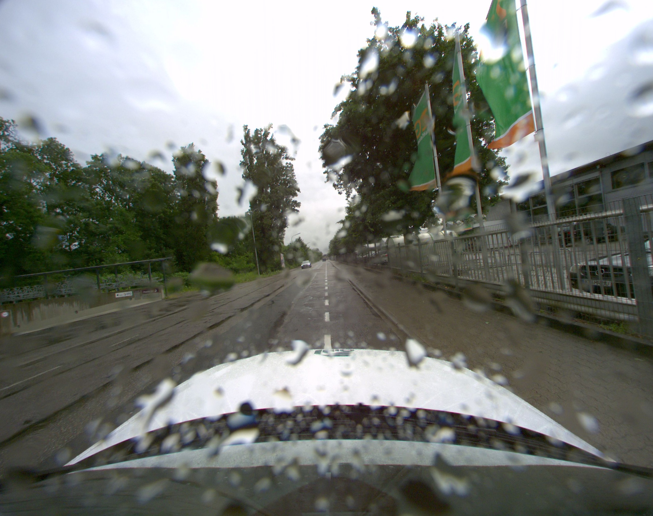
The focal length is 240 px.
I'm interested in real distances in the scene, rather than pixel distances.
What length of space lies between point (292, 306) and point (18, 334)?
11.1m

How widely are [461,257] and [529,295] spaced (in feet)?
8.91

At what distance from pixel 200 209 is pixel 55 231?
843 inches

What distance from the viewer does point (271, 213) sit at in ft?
148

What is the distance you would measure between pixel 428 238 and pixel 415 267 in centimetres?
280

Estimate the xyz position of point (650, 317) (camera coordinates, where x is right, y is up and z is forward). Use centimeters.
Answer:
(380, -71, 290)

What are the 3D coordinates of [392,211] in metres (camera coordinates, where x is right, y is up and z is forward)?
(2.98, 2.13, 11.79)

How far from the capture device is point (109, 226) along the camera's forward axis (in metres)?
34.3

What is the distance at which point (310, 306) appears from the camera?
7736 mm

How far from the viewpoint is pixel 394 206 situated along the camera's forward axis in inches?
458

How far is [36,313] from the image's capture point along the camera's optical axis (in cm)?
1739

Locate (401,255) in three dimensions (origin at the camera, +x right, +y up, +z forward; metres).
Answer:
(3.49, 0.05, 12.19)

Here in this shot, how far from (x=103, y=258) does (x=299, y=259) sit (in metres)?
43.6

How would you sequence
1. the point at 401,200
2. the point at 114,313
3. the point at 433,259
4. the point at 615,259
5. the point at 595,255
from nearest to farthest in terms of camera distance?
the point at 615,259
the point at 595,255
the point at 433,259
the point at 401,200
the point at 114,313

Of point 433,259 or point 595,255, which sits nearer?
point 595,255

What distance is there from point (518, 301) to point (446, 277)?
112 inches

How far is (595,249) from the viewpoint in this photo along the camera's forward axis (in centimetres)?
340

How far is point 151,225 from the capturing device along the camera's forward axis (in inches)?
1570

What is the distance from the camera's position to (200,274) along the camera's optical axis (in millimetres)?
48550

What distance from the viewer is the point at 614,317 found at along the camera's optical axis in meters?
3.25

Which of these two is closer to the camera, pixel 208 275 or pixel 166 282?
pixel 166 282

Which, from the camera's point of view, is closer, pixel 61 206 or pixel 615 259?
pixel 615 259

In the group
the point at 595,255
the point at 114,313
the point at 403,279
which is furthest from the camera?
the point at 114,313
